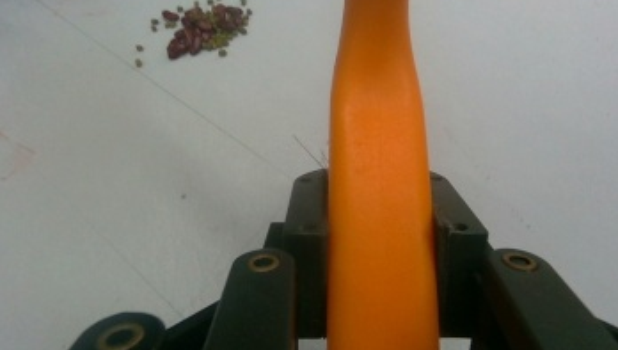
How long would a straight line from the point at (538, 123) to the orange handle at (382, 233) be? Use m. 0.210 m
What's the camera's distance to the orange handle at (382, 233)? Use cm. 7.9 cm
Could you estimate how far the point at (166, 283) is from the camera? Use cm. 20.3 cm
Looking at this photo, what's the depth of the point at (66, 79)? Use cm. 29.0 cm
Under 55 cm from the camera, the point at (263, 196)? yes
